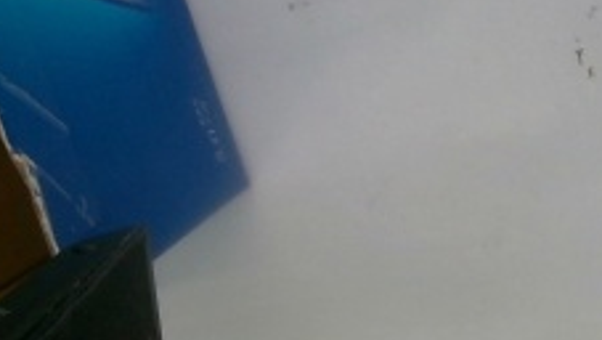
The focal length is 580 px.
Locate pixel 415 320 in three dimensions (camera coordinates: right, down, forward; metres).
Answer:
(0.065, 0.086, 0.320)

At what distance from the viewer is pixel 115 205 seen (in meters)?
0.192

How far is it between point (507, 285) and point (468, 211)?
48 millimetres

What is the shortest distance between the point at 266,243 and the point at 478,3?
16.8cm

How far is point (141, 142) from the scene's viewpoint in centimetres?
22.0

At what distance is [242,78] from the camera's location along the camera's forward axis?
310mm

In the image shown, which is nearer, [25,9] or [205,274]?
[25,9]

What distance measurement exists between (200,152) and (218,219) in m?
0.069

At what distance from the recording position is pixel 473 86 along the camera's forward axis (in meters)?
0.288

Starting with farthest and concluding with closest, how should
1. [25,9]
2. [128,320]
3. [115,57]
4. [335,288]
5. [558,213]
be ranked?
[335,288]
[558,213]
[115,57]
[25,9]
[128,320]

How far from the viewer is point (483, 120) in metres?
0.291

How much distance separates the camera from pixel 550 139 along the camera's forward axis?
0.286 metres

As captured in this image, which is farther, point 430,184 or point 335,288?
point 335,288

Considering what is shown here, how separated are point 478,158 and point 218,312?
17.4 cm

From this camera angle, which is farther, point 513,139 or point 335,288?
point 335,288

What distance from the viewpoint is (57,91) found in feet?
0.590

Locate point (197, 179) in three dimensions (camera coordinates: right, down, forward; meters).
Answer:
(-0.045, 0.005, 0.258)

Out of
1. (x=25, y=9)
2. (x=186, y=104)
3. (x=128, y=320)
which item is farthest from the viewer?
(x=186, y=104)

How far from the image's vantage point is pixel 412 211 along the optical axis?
0.307 m

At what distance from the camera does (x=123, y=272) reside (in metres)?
0.090

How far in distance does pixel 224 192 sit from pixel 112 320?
19.6 centimetres

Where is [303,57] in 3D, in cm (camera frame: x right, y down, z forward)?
(0.2, -5.7, 30.2)

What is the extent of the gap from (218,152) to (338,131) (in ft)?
0.207
